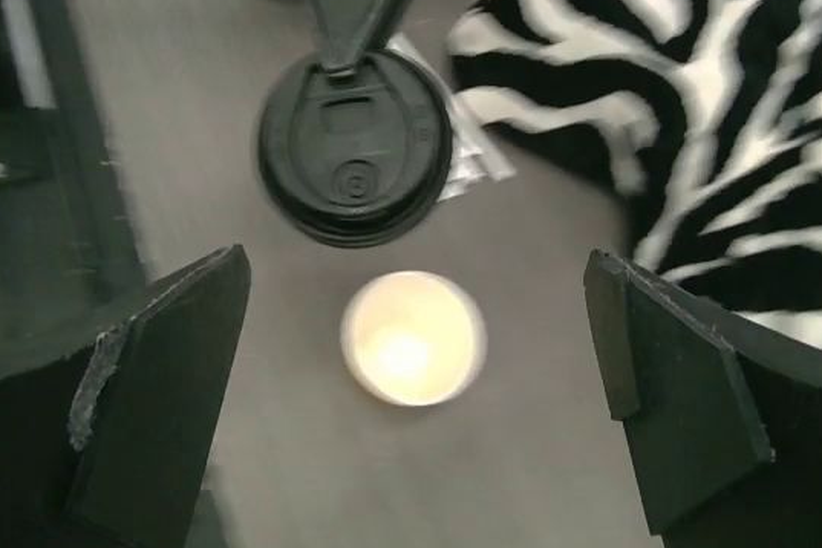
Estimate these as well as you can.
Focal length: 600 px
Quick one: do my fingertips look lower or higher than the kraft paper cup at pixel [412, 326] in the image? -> Higher.
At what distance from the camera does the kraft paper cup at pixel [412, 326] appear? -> About 0.430 meters.
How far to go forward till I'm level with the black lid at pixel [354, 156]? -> About 0.082 meters.
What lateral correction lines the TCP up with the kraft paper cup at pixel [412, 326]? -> Left: 0.010 meters.
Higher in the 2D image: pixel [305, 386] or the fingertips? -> The fingertips.
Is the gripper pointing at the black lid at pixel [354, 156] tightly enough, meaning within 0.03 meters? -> No.
